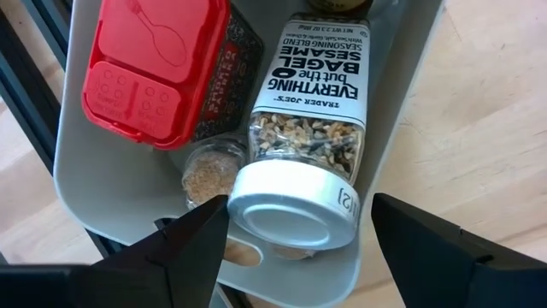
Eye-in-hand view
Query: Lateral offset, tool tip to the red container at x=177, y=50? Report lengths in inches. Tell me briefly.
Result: 1.8 in left, roughly.
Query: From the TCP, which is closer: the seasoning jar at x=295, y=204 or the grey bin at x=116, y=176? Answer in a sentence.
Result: Go with the seasoning jar.
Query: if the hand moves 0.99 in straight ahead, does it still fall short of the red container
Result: no
